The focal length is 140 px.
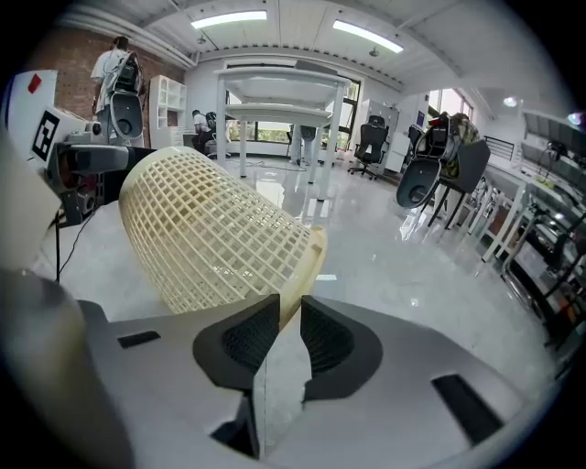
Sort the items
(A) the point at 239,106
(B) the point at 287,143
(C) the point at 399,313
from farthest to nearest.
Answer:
(B) the point at 287,143, (A) the point at 239,106, (C) the point at 399,313

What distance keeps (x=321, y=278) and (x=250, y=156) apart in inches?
154.03

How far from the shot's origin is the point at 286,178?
57.80 inches

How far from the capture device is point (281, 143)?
3.457 metres

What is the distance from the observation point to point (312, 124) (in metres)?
0.886

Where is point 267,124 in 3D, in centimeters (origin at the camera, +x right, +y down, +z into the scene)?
(-60.1, -287.4, 323.2)

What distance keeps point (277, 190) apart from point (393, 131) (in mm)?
3923

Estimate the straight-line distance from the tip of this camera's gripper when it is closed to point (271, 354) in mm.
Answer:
267

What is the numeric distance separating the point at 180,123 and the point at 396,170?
234.77 inches

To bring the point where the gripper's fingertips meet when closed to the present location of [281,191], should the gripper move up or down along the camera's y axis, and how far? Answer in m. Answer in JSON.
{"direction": "up", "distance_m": 0.339}

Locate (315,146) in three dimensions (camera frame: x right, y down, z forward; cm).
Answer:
(24.1, -77.9, 117.4)

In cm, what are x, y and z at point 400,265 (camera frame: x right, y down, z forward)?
(45.8, 15.0, 47.2)

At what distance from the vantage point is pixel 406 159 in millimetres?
3065

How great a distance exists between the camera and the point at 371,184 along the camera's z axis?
2001 mm

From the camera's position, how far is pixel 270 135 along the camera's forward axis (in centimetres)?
341.7

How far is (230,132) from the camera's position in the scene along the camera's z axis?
3.306 metres

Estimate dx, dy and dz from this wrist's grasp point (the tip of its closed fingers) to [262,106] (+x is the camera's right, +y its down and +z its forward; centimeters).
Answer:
(-16.3, -81.2, 57.7)

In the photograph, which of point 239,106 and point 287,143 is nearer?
point 239,106

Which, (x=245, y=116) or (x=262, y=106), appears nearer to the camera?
(x=262, y=106)

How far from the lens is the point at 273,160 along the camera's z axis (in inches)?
108.25

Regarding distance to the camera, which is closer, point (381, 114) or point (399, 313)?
point (399, 313)

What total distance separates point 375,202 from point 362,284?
3.453ft

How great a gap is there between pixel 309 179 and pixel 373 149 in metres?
1.924

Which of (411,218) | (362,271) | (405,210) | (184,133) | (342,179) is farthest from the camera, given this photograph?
(184,133)

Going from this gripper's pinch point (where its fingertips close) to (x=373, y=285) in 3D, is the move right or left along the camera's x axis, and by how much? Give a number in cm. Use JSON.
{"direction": "right", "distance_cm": 27.2}

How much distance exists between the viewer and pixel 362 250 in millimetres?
533

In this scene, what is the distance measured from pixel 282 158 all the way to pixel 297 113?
3037mm
